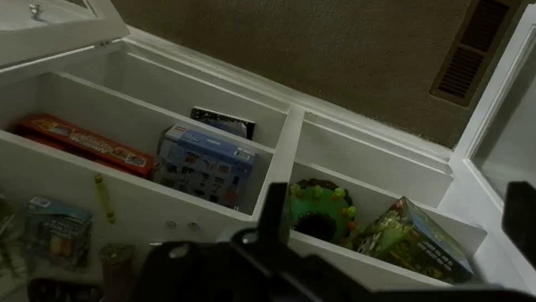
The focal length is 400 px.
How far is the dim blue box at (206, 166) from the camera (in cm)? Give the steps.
Actual span ≈ 19.6 cm
Opposite edges: (158, 149), (247, 181)
Apparent span = sqrt((247 - 158)^2 + (181 - 149)^2) = 95 px
Distance from the camera = focal length * actual span / apparent span = 400 * 19.6 / 95 = 82.5 cm
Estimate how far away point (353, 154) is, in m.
1.19
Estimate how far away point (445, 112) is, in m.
1.25
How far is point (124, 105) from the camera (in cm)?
90.0
